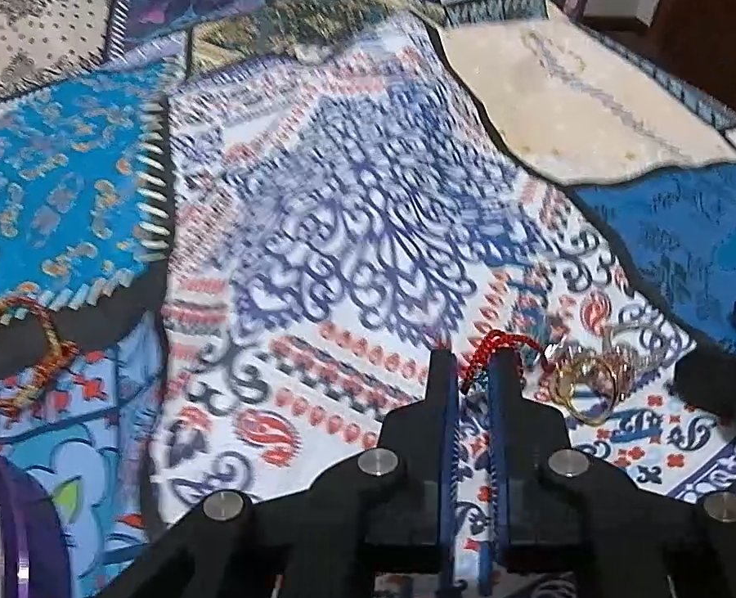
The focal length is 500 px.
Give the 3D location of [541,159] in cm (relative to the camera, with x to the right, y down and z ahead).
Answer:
(7.9, -6.5, 21.6)

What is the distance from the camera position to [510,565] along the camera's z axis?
70mm

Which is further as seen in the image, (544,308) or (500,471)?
(544,308)

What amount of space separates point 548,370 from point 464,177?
3.53 inches

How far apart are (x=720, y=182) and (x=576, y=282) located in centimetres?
13.2

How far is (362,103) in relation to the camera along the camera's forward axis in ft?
0.710

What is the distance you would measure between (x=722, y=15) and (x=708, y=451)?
2010mm

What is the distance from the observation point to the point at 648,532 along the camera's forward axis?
59 millimetres

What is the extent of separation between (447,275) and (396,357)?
0.032m

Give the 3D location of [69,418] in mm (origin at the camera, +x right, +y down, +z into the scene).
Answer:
(-117, 48, 165)

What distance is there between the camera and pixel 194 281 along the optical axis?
17.9 centimetres

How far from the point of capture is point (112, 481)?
5.93 inches

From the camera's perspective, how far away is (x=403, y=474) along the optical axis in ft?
0.269

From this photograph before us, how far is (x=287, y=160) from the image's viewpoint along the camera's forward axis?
0.674 ft

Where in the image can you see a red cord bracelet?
(501,343)

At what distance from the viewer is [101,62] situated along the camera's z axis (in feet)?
1.425

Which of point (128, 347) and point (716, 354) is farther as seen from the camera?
point (128, 347)

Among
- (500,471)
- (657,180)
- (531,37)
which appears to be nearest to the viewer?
(500,471)

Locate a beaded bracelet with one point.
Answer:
[13, 354]
